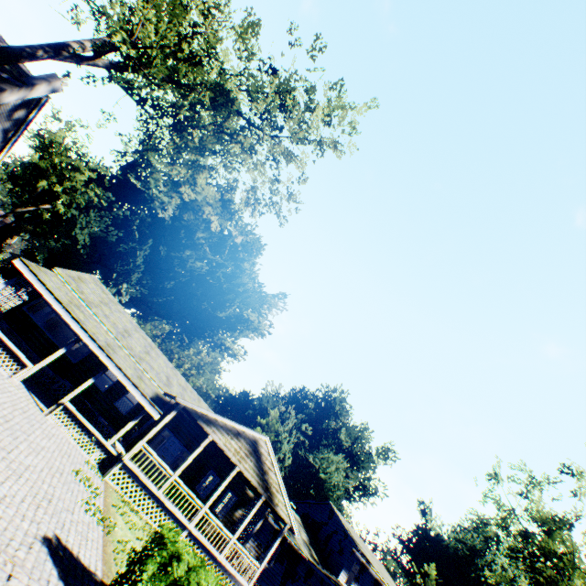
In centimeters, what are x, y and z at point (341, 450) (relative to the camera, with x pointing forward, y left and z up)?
(5241, -876, -2809)

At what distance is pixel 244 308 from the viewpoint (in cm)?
4691

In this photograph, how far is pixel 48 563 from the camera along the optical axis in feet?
19.6

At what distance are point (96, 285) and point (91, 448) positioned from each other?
12522mm

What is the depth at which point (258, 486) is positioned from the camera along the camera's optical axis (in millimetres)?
17438

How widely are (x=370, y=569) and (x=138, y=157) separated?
56016 millimetres

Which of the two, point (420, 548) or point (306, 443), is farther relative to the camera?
point (420, 548)

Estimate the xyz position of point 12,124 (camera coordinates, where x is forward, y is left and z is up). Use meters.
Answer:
(20.98, 20.10, 12.10)

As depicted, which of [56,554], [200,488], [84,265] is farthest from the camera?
[84,265]

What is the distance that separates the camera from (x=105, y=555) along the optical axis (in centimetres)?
826

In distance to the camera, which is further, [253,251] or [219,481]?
[253,251]

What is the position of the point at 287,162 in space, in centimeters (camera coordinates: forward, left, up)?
(1352, 27, 602)

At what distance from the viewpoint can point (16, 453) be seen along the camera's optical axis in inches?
333

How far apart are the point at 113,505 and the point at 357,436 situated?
50421mm

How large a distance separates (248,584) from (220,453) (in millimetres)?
6808

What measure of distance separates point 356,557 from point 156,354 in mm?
27013

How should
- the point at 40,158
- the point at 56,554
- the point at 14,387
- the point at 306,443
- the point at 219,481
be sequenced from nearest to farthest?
1. the point at 56,554
2. the point at 14,387
3. the point at 219,481
4. the point at 40,158
5. the point at 306,443

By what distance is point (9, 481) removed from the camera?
23.2ft

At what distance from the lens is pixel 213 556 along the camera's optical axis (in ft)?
51.1

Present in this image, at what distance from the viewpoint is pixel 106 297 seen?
889 inches

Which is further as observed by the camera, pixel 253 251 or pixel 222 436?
pixel 253 251

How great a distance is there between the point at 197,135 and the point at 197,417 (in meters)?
14.5

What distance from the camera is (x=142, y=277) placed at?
147 ft
